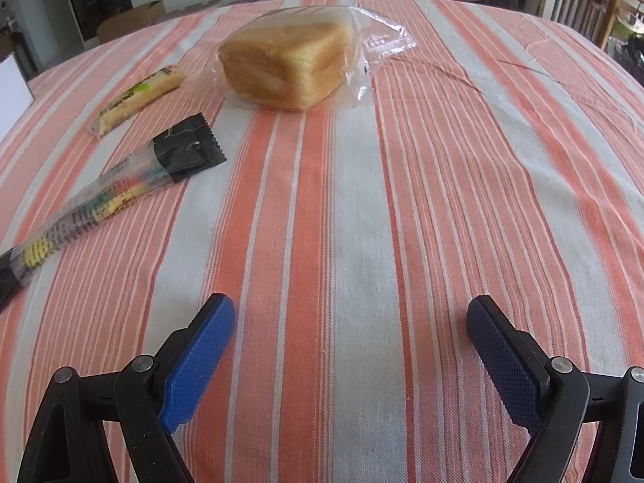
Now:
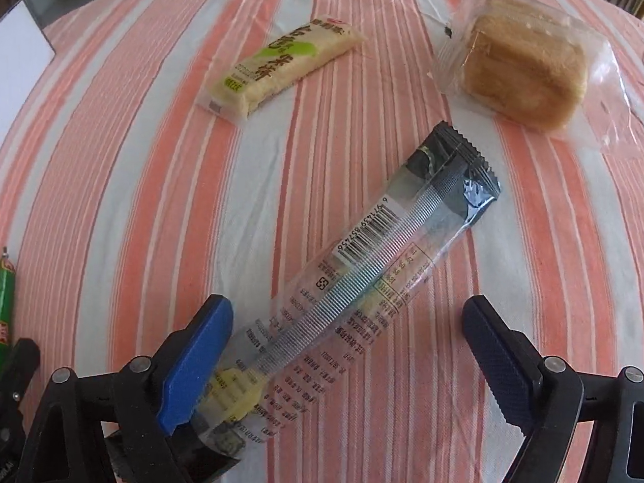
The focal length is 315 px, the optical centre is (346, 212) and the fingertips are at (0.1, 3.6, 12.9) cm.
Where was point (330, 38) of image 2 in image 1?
[161, 78]
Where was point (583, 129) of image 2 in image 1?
[347, 98]
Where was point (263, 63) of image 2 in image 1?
[118, 100]
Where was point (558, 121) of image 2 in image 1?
[297, 95]
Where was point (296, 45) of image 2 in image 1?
[140, 86]
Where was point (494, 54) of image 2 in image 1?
[232, 57]
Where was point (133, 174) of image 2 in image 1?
[44, 175]
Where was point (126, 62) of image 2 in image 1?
[69, 106]
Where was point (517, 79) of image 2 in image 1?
[256, 70]
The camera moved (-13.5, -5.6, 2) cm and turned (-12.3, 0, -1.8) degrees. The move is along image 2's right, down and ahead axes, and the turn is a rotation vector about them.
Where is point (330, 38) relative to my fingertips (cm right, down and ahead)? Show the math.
Same point in image 1: (161, 78)
Lens distortion: too large to triangulate
Depth ≈ 16.0 cm
Right of the camera ≈ -0.9 cm
Down from the camera ≈ -9.9 cm
From the fingertips = (right, down, depth) - fingertips = (-0.9, -9.9, 16.0) - (0.1, 3.6, 12.9) = (-1.0, -13.5, 3.1) cm
Is that point where the fingertips would close? no
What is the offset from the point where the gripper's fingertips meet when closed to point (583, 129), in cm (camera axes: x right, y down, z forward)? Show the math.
Same point in image 1: (347, 98)
Lens distortion: too large to triangulate
Depth ≈ 14.9 cm
Right of the camera ≈ 14.7 cm
Down from the camera ≈ -5.2 cm
From the fingertips = (right, down, depth) - fingertips = (14.7, -5.2, 14.9) - (0.1, 3.6, 12.9) = (14.6, -8.8, 2.0) cm
Is that point where the fingertips would close? no
